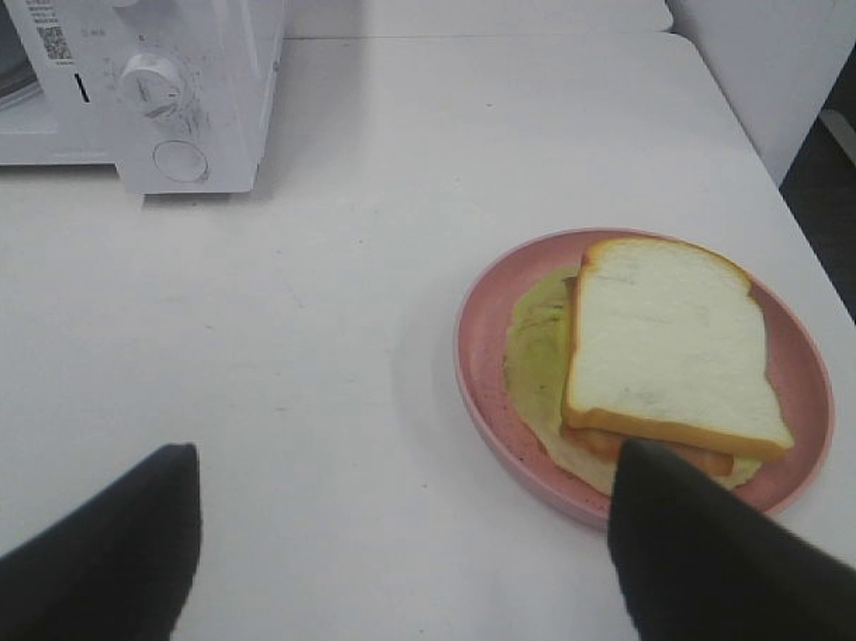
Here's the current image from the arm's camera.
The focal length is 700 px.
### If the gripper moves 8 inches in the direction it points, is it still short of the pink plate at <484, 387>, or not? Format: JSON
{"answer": true}

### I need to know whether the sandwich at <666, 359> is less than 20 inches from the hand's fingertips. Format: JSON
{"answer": true}

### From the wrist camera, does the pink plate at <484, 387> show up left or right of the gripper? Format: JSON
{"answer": "right"}

